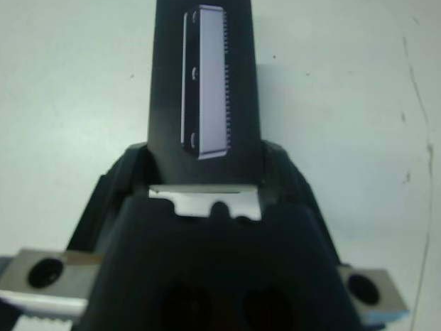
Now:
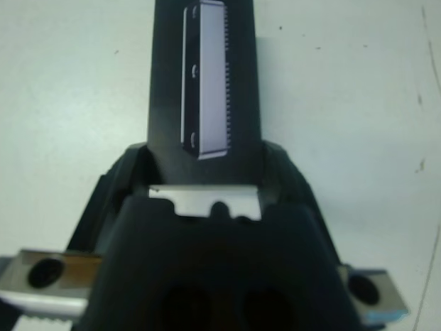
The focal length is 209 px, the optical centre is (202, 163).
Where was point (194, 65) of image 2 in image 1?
moved
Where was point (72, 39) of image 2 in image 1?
[95, 63]
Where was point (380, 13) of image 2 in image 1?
[365, 43]
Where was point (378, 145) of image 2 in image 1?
[365, 159]
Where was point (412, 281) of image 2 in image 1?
[405, 288]
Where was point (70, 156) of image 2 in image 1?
[88, 164]
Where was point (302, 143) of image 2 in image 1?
[296, 155]
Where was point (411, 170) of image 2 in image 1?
[398, 182]
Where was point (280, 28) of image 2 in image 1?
[276, 56]
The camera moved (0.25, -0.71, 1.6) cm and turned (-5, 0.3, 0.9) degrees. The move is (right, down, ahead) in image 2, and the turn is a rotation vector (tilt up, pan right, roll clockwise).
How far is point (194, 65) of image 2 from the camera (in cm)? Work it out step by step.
Match in image 1: it moved, so can't triangulate
Depth ≈ 10.6 cm
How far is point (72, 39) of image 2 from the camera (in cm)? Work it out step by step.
Match in image 1: (95, 63)
Lens distortion: small
Corrected for the turn = (95, 63) rotated by (5, -0.3, -0.9) degrees = (87, 41)
Parallax in x = 87 - 72 = 15 px
Pixels from centre = 87 - 202 = -115 px
Depth = (focal length × move right - pixels from centre × move ahead) / parallax = (209 × 0.25 - (-115) × 1.6) / 15 = (52.25 - (-184)) / 15 = 236.25 / 15 = 15.8 cm
